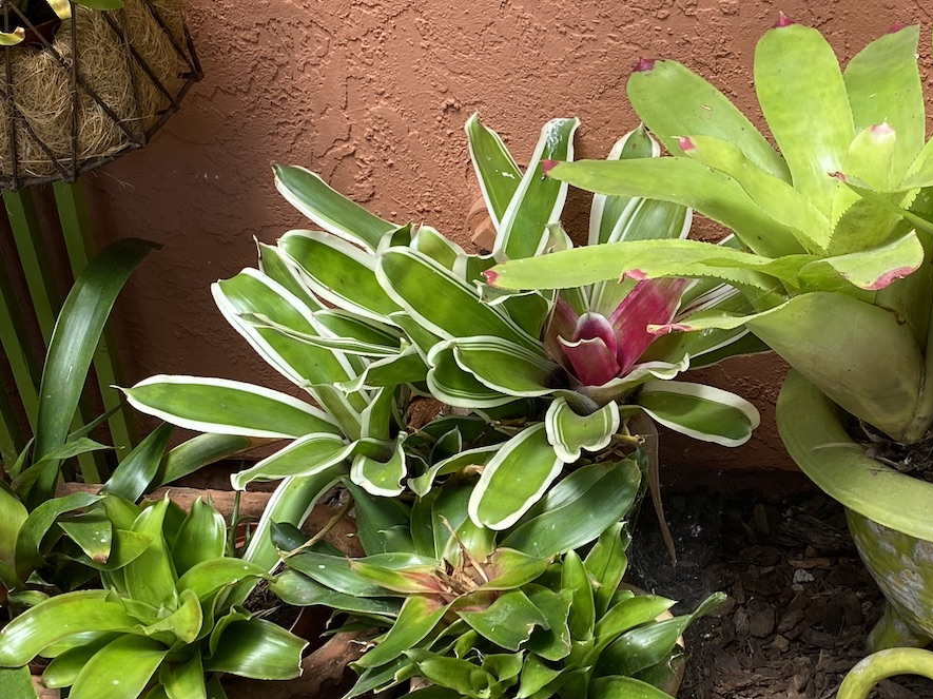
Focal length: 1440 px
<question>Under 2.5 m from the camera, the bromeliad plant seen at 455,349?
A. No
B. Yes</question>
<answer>B</answer>
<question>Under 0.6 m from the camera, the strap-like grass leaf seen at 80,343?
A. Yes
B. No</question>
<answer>B</answer>
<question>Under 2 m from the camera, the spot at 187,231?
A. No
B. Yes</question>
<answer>B</answer>
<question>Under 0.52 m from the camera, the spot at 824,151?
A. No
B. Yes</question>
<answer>A</answer>
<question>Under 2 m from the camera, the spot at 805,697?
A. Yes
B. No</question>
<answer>A</answer>
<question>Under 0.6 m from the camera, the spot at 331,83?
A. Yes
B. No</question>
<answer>B</answer>
